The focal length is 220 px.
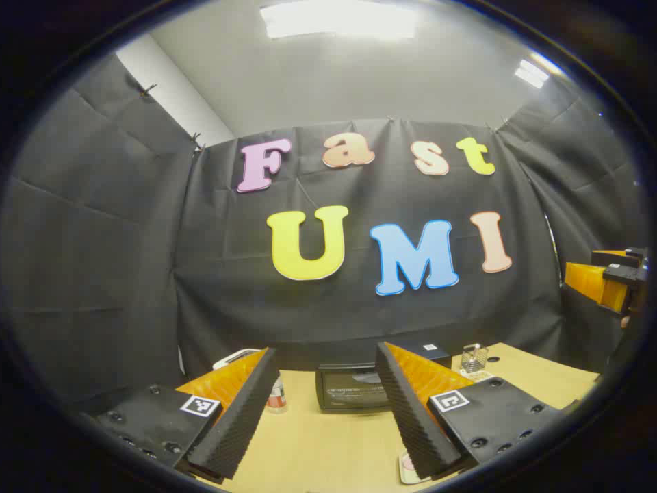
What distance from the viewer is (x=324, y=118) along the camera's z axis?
7.198ft

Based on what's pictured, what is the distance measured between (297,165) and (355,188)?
36.3cm

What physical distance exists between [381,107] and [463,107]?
95.3 centimetres

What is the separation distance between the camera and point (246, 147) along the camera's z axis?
1.197 metres

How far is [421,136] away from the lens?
42.68 inches

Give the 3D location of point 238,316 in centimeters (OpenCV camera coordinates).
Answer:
(-40.1, 35.7, 87.6)

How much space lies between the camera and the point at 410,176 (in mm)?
999

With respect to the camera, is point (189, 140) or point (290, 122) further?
point (290, 122)

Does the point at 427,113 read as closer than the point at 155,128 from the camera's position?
No

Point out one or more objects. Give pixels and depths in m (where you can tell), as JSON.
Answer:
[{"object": "electric oven", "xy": [354, 387], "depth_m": 0.463}, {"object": "wooden table", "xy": [319, 446]}]

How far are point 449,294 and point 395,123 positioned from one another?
1.156m

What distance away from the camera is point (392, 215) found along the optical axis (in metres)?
0.942

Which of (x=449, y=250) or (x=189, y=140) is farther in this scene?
(x=189, y=140)

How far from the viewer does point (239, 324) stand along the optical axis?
86.8 cm

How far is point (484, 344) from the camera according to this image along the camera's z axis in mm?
702

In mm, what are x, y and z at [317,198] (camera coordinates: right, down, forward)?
(-49, -260, 1015)

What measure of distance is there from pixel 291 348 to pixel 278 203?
0.764 m

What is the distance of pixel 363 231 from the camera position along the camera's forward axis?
0.933m
